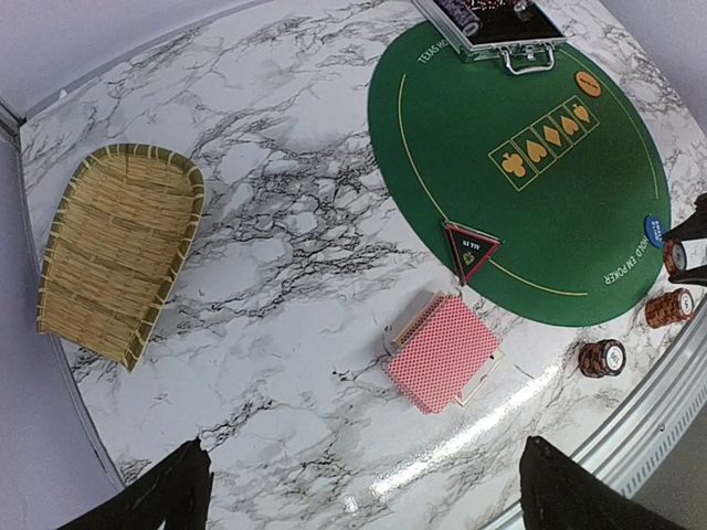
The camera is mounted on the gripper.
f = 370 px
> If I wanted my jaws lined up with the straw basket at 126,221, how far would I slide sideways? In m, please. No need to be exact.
left 0.24 metres
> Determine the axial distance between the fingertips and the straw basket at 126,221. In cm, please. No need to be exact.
26 centimetres
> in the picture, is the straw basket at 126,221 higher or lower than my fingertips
higher
